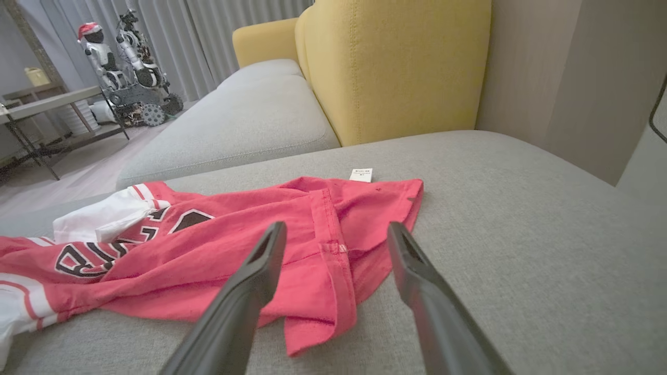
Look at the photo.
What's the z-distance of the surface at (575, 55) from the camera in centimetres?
37.6 cm
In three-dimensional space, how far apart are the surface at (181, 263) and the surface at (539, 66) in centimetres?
59.4 cm
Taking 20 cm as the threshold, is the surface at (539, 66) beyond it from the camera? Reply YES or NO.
YES
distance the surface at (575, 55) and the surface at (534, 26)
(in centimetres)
8.8 cm
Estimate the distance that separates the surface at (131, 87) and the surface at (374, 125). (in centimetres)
294.4 cm
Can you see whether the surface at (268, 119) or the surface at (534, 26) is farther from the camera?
the surface at (268, 119)
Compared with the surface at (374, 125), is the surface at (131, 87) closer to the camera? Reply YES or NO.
NO
